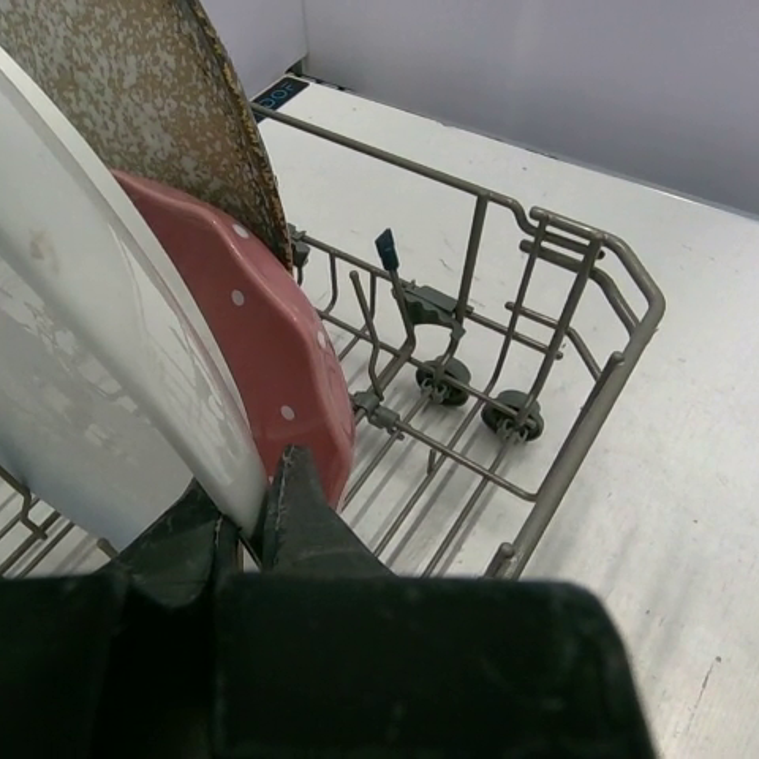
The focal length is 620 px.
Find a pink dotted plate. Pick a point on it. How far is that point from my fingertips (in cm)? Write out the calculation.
Where the fingertips would meet: pixel (275, 455), depth ~ 14.9 cm
Pink dotted plate: pixel (269, 332), depth ~ 21.1 cm
Ahead = object depth - fingertip depth = 21.1 - 14.9 = 6.2 cm
Right of the fingertips ~ -0.4 cm
Down from the fingertips ~ -3.5 cm
Straight-line distance = sqrt(ahead**2 + right**2 + down**2) = sqrt(6.2**2 + (-0.4)**2 + (-3.5)**2) = 7.1 cm
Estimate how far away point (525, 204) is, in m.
0.507
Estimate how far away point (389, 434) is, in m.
0.367
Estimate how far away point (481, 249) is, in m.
0.481
